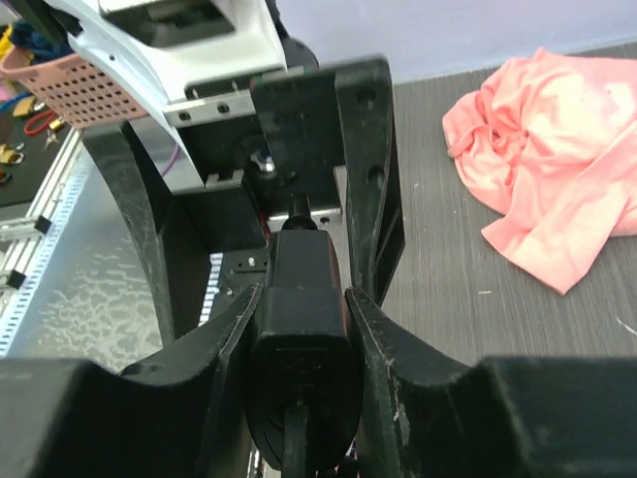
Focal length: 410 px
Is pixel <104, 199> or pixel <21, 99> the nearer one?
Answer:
pixel <104, 199>
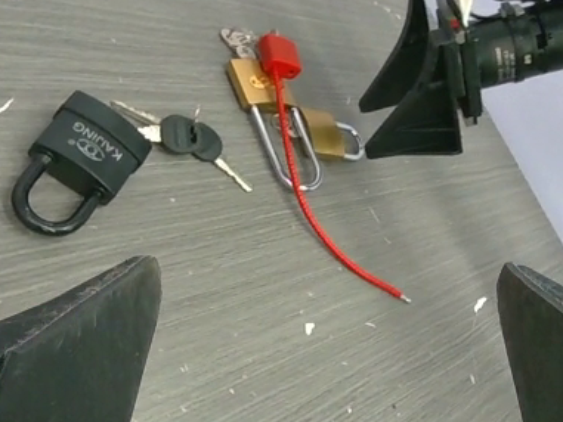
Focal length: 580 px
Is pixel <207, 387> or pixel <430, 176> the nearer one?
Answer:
pixel <207, 387>
